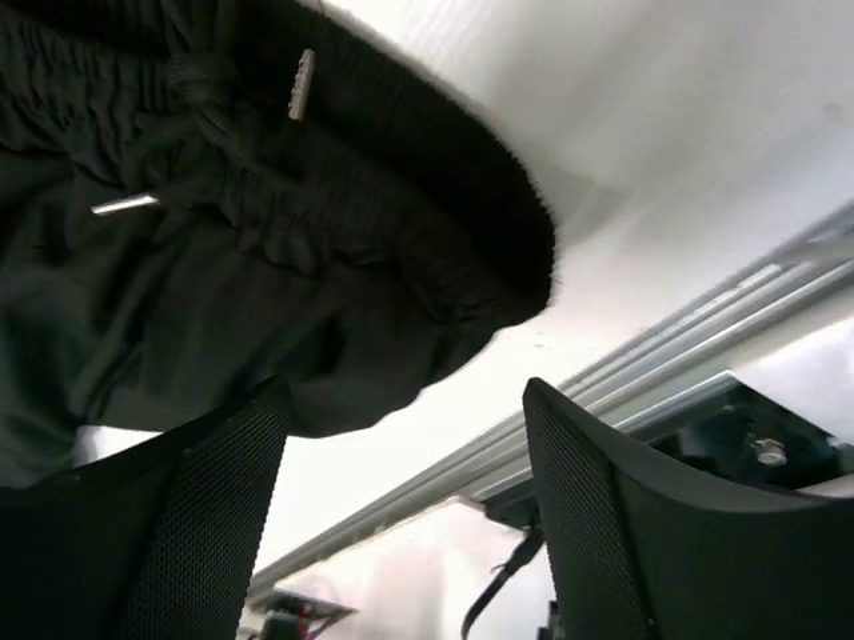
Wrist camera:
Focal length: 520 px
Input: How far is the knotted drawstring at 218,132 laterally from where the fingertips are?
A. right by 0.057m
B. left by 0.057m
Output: B
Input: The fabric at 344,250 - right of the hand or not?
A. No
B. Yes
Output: A
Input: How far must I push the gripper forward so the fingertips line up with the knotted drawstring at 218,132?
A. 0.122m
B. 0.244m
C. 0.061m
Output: C
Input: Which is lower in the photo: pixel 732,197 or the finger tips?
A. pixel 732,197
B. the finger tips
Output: B
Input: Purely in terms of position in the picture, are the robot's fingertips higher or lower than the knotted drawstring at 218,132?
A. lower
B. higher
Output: A
